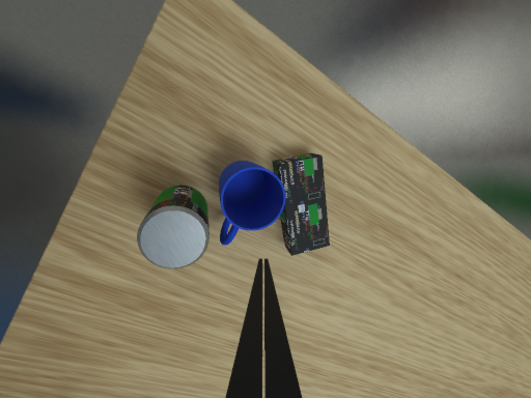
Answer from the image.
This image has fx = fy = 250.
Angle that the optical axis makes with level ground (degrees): 69
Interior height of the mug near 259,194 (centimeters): 8.6
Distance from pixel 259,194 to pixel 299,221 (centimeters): 7.3
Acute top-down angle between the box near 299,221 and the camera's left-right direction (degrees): 81
